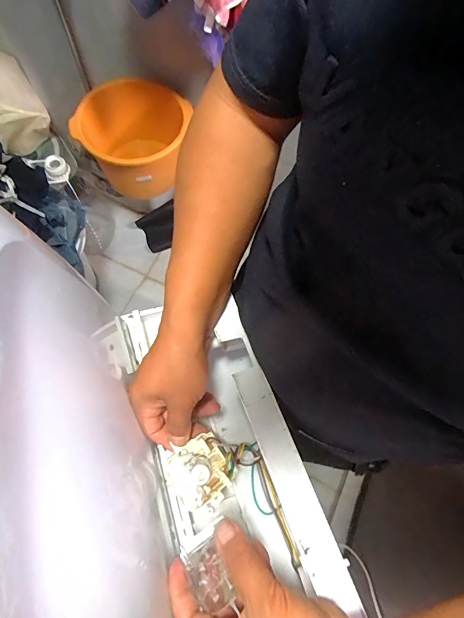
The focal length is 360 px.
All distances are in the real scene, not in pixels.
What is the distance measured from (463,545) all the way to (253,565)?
108.2 centimetres

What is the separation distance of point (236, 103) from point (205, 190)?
7.7 centimetres

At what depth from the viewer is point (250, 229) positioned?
0.352m

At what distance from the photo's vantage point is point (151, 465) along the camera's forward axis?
0.394 meters

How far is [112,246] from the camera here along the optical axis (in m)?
1.345

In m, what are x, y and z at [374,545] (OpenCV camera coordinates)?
(0.418, 0.699, 1.062)

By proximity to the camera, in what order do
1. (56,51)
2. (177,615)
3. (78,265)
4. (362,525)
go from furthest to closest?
(362,525), (56,51), (78,265), (177,615)

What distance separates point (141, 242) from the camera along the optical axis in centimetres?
138.4

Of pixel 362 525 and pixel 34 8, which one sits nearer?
pixel 34 8

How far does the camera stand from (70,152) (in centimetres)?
111.3

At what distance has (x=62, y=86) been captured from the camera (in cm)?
107.2

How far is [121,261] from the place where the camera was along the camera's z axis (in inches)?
53.12

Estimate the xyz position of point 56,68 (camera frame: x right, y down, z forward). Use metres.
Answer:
(-0.506, -0.692, 1.023)

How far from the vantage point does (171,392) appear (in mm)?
329

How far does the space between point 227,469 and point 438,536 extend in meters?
1.027

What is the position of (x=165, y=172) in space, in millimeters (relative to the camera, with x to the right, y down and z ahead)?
(-212, -426, 1121)

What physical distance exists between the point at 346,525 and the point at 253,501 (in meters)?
0.924

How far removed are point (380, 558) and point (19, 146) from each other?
1.586m

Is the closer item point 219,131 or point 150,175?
point 219,131

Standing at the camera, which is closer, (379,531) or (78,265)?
(78,265)

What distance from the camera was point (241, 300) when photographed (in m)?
0.378

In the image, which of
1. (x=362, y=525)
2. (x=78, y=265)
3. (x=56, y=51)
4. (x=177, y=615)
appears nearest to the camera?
(x=177, y=615)

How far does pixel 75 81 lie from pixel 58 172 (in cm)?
32.0
